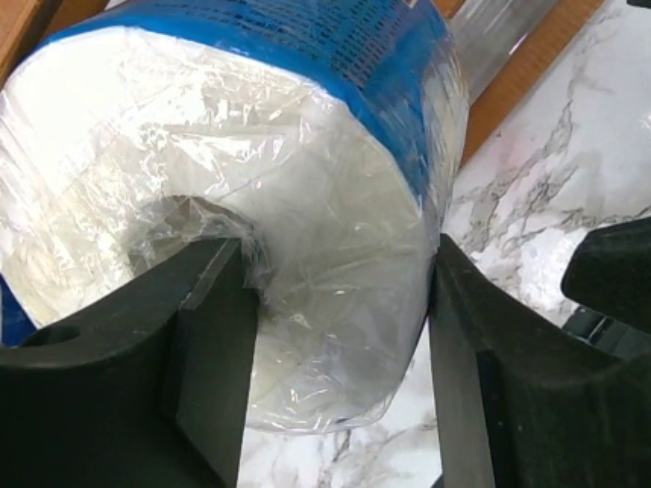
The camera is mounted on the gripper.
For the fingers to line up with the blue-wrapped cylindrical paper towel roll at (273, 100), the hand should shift 1.2 cm left.
